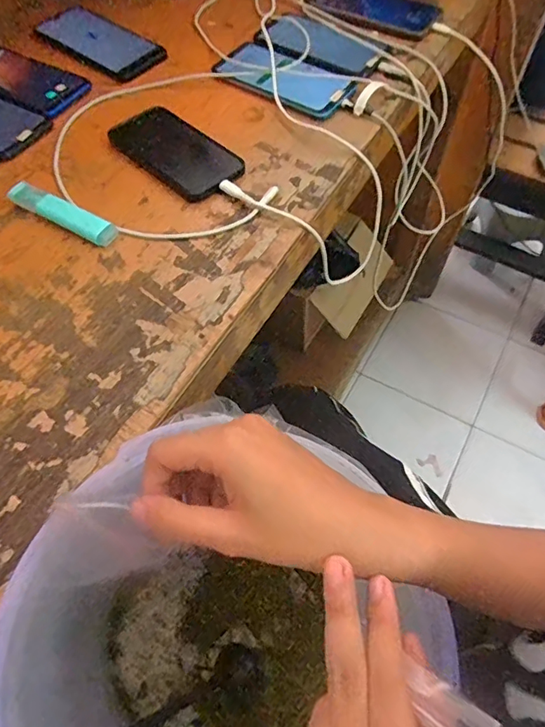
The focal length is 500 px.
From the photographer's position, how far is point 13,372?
0.386 metres

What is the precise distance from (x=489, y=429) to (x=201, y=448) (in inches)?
45.10

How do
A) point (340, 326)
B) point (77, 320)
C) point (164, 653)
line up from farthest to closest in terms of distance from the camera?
1. point (340, 326)
2. point (164, 653)
3. point (77, 320)

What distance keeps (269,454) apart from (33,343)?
26.0 centimetres

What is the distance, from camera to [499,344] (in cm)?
137.7

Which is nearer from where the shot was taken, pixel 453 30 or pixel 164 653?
pixel 164 653

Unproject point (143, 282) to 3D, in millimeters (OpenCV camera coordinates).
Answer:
(-111, -70, 431)

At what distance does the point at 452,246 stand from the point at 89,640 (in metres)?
1.322

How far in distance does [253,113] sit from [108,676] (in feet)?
1.882

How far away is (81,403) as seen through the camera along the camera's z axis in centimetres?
37.2

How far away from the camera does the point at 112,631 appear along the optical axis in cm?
45.2

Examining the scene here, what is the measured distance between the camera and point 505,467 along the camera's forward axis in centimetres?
118.5

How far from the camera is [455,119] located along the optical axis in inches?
36.54

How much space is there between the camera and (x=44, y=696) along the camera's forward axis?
0.989 ft

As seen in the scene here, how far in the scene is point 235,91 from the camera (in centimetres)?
56.5

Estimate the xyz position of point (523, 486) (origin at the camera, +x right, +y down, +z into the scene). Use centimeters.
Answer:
(58.6, 28.6, 116.5)

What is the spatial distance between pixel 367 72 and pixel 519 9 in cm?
34.9

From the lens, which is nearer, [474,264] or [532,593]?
[532,593]

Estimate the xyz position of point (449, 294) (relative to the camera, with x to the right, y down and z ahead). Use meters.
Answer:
(0.502, -0.196, 1.419)

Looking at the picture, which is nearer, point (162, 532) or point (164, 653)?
point (162, 532)

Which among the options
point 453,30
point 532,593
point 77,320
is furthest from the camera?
point 453,30

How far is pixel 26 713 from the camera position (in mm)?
276

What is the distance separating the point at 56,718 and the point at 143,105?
1.843 feet
